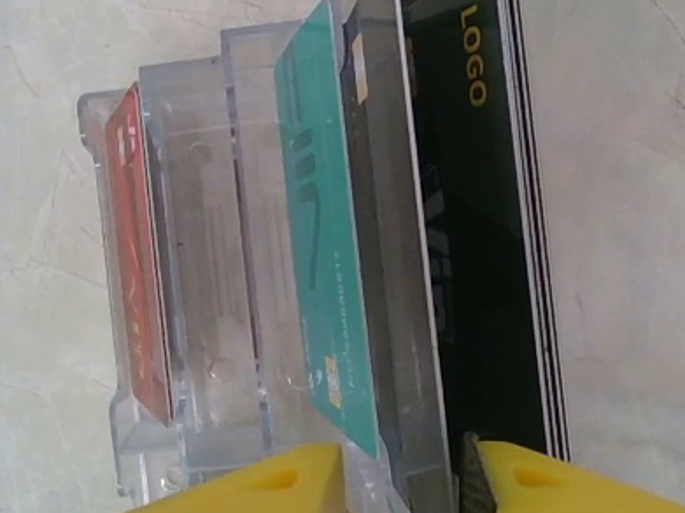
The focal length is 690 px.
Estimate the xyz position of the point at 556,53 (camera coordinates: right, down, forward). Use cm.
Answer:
(7.0, -6.6, 21.7)

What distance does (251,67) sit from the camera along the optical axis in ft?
0.722

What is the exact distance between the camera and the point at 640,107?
0.216m

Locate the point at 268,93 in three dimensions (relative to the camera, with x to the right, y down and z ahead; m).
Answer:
(-0.023, -0.052, 0.219)

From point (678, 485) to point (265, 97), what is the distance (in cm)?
18.5

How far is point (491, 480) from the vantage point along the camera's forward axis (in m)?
0.077

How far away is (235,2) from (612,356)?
6.60 inches

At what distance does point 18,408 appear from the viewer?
22.9 cm

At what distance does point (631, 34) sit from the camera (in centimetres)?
21.5

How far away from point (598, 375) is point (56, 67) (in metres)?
0.201

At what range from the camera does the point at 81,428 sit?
22.8 centimetres

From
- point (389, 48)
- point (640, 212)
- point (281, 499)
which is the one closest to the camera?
point (281, 499)

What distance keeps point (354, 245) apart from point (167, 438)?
0.134 metres

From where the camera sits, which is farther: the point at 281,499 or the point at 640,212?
the point at 640,212

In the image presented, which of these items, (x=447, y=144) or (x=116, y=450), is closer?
(x=447, y=144)

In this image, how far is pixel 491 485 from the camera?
0.076 meters

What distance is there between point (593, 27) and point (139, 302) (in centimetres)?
16.9

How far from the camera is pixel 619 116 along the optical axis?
217mm

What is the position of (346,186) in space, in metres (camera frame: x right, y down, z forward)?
(0.001, -0.012, 0.120)

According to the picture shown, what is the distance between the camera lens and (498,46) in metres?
0.099

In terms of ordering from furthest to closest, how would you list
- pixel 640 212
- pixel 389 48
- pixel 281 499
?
1. pixel 640 212
2. pixel 389 48
3. pixel 281 499

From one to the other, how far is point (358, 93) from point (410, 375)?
0.151 feet

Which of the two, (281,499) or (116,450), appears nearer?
(281,499)
